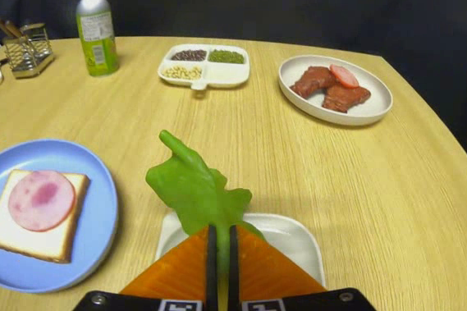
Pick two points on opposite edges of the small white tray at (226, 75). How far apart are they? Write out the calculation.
Actual span ≈ 16.5 cm
Opposite edges: (158, 66), (249, 66)
Span in pixels = 249 − 158 = 91 px
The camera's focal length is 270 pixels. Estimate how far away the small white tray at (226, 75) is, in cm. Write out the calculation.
Depth = focal length × actual span / span in pixels = 270 × 16.5 / 91 = 49.0 cm
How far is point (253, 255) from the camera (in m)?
0.109
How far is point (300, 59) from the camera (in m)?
0.493
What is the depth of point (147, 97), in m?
0.408
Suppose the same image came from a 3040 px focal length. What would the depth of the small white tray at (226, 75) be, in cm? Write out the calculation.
Depth = focal length × actual span / span in pixels = 3040 × 16.5 / 91 = 551.2 cm
